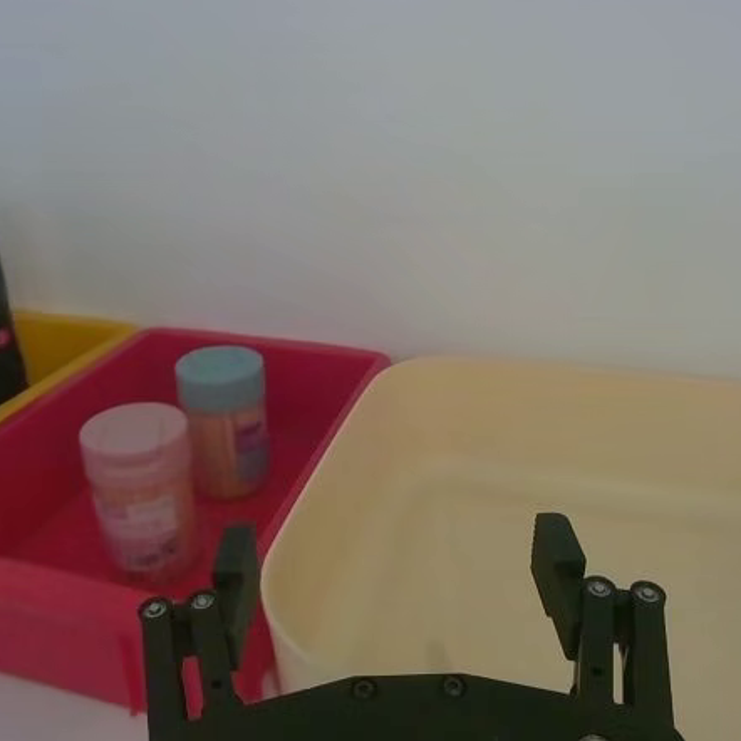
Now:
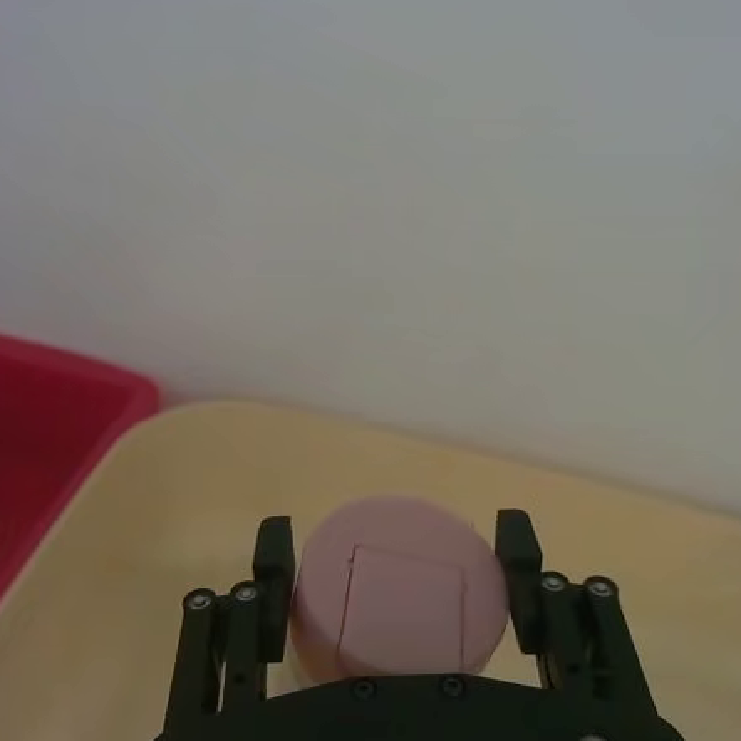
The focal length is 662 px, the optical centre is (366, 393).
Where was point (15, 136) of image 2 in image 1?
[294, 196]
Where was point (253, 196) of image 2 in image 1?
[453, 206]
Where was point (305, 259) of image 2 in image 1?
[491, 244]
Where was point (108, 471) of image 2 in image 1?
[371, 396]
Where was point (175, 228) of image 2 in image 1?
[399, 239]
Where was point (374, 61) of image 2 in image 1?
[529, 99]
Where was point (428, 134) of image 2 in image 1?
[570, 139]
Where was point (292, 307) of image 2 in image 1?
[483, 283]
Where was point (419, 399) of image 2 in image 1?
[585, 342]
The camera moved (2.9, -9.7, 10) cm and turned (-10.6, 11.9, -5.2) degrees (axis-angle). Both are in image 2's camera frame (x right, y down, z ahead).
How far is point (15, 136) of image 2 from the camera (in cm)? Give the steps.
Same point in image 1: (294, 196)
Lens distortion: small
Corrected for the turn = (294, 196) rotated by (10.6, -11.9, 5.2) degrees = (164, 27)
Disparity in x = 164 - 15 = 149 px
Pixels from centre = 164 - 366 = -202 px
Depth = (focal length · move right - pixels from centre · move ahead) / disparity = (662 · 2.9 - (-202) · 10) / 149 = (1919.8 - (-2020)) / 149 = 3939.8 / 149 = 26.4 cm
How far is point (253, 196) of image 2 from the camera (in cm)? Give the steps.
Same point in image 1: (453, 206)
Lens distortion: small
Corrected for the turn = (453, 206) rotated by (10.6, -11.9, 5.2) degrees = (339, 70)
Disparity in y = 70 - 196 = -126 px
Pixels from centre = 70 - 393 = -323 px
Depth = (focal length · move down - pixels from centre · move ahead) / disparity = (662 · (-9.7) - (-323) · 10) / (-126) = (-6421.4 - (-3230)) / (-126) = -3191.4 / (-126) = 25.3 cm
